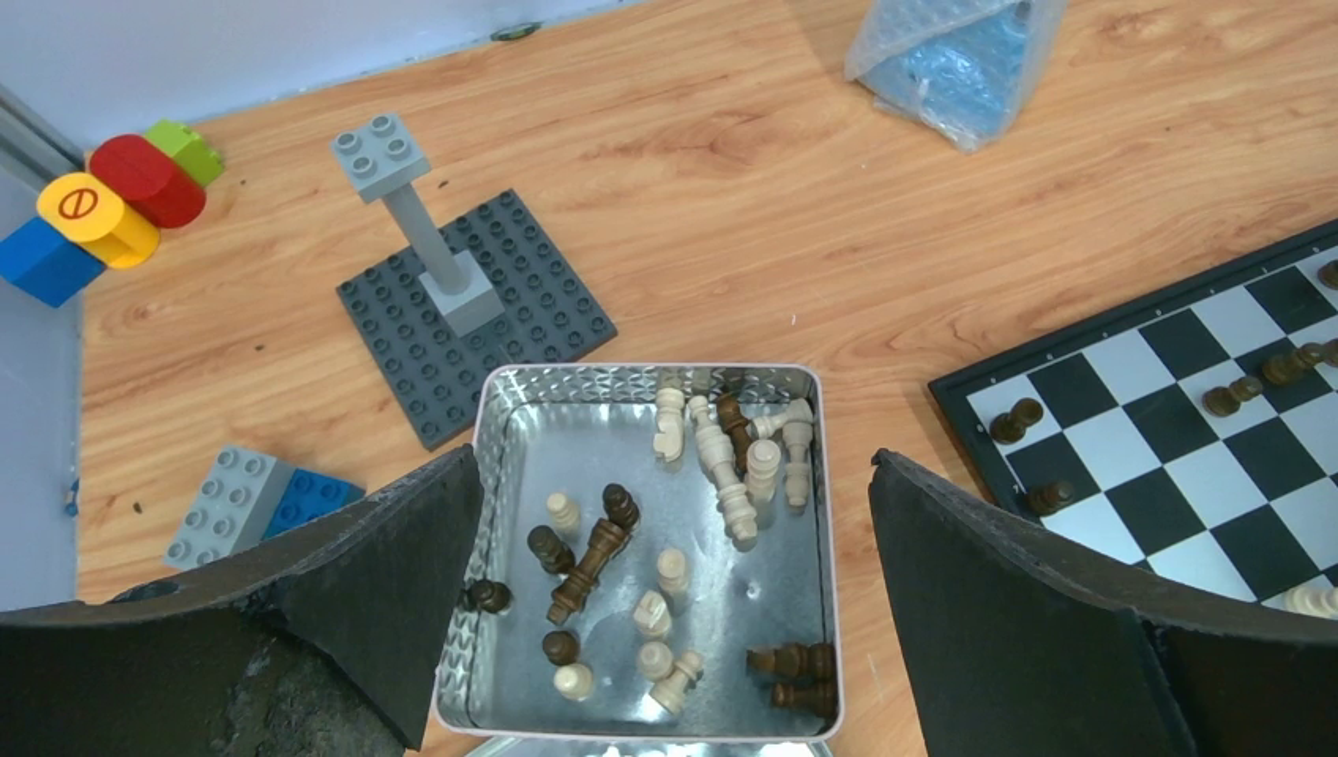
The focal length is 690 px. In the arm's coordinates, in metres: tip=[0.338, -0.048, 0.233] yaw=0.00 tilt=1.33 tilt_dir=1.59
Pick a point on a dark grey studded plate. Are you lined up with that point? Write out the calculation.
Dark grey studded plate: at (554, 324)
Spot straight below the gripper: (708, 601)
Offset right in the image ≈ -0.088 m
Offset up in the image ≈ 0.157 m
Image right, in the arm's axes = (cos(yaw), sin(yaw)) = (cos(0.00), sin(0.00)) = (1.000, 0.000)
Image up, in the arm's axes = (-sin(yaw), cos(yaw)) = (0.000, 1.000)
Move = offset right * image right + offset up * image up = -0.088 * (1.000, 0.000) + 0.157 * (0.000, 1.000) = (-0.088, 0.157) m
Target = tip + move = (0.338, -0.048) + (-0.088, 0.157) = (0.250, 0.109) m
Length of the move = sqrt((-0.088)^2 + 0.157^2) = 0.180 m
Lined up (within 0.02 m)? 0.180 >= 0.02, so no
